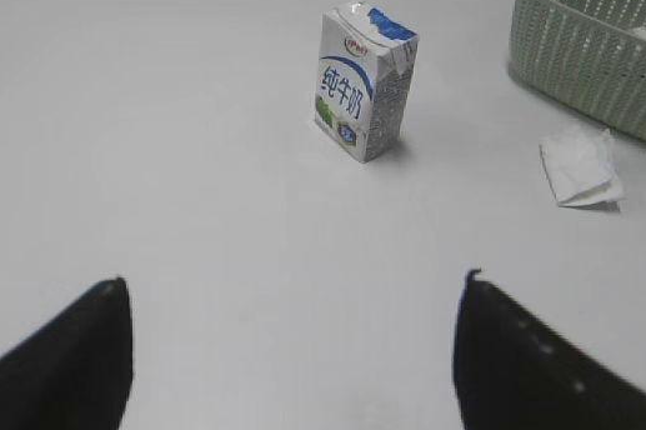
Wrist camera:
Input: right shift needed to reach the basket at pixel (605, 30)?
a. No b. Yes
Output: b
Input: Does the TCP fall short of the basket after 0.85 m along its heading?
a. Yes b. No
Output: b
